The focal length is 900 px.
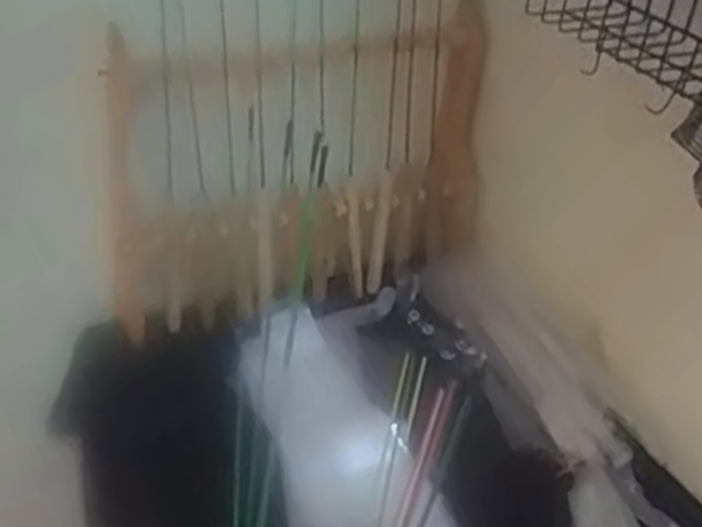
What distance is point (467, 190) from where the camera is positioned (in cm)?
127.4

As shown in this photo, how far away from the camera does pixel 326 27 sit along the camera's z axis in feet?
3.615

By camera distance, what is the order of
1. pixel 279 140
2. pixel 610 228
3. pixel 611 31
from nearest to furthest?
pixel 611 31 < pixel 610 228 < pixel 279 140

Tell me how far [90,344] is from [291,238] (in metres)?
0.303

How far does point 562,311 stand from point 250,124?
450 mm

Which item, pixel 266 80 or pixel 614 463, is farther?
pixel 266 80

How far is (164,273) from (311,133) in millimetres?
258

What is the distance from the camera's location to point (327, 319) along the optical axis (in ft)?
3.739

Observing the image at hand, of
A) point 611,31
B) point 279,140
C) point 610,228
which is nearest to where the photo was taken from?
point 611,31

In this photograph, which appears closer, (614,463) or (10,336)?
(614,463)

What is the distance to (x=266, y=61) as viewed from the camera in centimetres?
108.2

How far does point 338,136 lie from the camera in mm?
1174

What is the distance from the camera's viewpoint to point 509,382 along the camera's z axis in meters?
1.060

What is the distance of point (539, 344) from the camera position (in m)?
1.055

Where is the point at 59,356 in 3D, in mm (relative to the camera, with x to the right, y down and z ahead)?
(-393, 125, 1193)

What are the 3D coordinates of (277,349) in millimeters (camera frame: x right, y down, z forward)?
(-93, 110, 1137)

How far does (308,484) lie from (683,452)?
402 mm

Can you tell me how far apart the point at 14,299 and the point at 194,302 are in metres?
0.222

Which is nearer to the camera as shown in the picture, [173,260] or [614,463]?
[614,463]

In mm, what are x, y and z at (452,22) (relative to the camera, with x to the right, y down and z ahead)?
(134, -318, 1193)

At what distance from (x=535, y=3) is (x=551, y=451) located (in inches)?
18.84

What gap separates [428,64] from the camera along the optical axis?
1201mm

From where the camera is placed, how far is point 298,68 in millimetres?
1089
